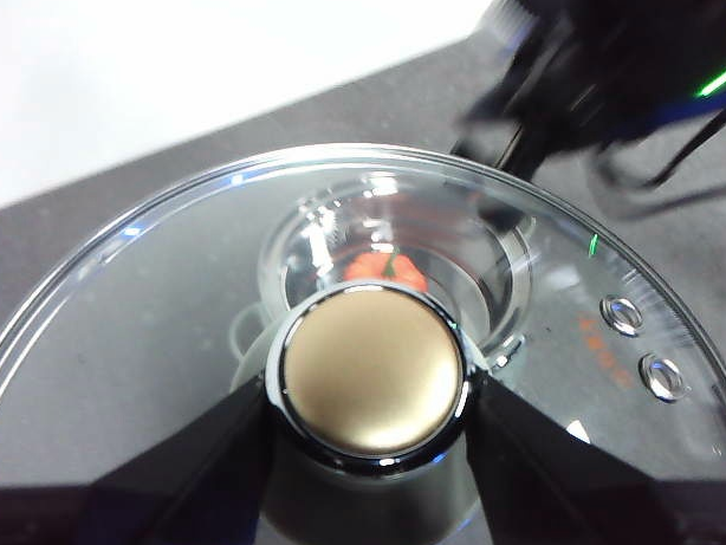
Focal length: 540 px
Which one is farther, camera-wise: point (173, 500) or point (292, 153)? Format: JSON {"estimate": "point (292, 153)"}
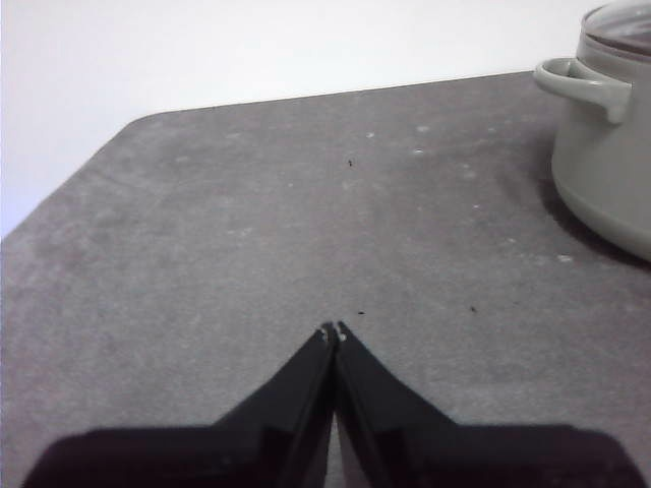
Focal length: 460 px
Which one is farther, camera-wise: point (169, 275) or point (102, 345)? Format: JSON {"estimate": "point (169, 275)"}
